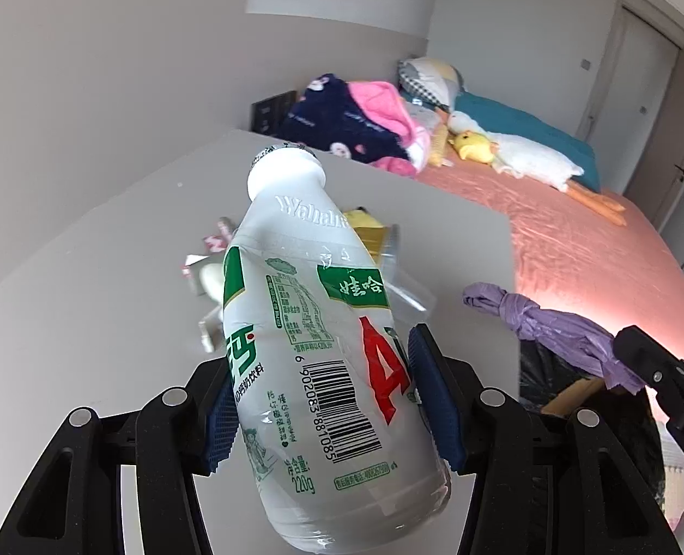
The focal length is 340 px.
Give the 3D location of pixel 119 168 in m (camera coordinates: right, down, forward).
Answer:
(-0.281, -0.133, 0.339)

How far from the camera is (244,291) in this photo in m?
0.093

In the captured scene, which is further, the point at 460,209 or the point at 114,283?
the point at 460,209

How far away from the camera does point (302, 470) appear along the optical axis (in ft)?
0.240

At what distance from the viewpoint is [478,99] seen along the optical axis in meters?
1.738

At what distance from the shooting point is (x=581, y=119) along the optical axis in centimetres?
221.3

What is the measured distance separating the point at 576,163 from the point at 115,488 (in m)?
2.130

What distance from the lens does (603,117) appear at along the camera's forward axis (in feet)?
9.172

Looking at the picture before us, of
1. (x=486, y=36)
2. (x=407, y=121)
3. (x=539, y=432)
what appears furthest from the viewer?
(x=486, y=36)

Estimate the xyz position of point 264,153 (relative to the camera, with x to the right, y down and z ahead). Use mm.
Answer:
(-31, -49, 124)

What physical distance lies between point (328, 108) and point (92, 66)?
0.467 meters

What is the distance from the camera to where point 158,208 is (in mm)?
346

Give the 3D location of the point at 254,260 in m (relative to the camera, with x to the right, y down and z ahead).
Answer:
(-0.026, -0.005, 0.098)

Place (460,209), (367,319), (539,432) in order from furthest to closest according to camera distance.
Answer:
(460,209) → (367,319) → (539,432)

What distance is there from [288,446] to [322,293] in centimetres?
4.7

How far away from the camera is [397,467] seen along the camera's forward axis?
77 millimetres

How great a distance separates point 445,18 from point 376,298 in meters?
3.037

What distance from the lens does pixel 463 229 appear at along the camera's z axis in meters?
0.422

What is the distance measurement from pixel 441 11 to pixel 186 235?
292.9 centimetres

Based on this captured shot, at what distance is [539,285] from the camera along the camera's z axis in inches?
33.49

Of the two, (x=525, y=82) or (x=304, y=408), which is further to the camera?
(x=525, y=82)

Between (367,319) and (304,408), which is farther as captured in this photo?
(367,319)

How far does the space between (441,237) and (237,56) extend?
43.6cm
